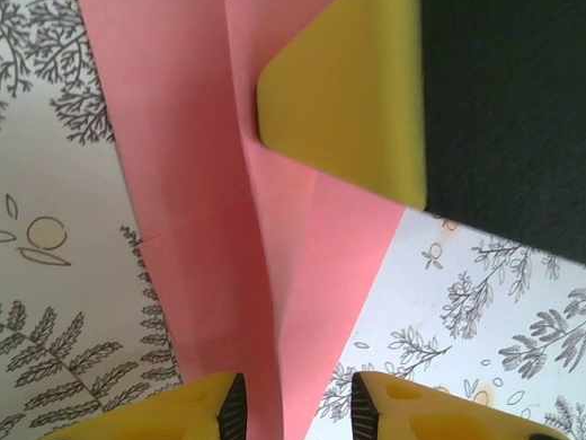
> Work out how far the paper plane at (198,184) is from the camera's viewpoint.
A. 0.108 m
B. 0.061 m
A
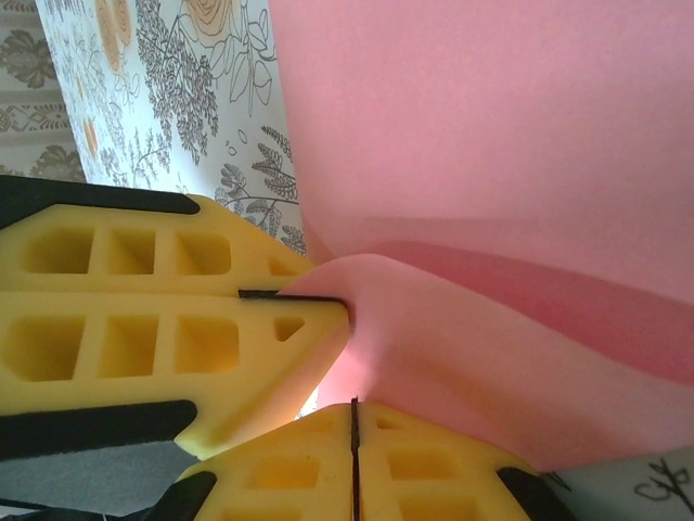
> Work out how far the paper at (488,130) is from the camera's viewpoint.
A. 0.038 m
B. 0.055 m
B
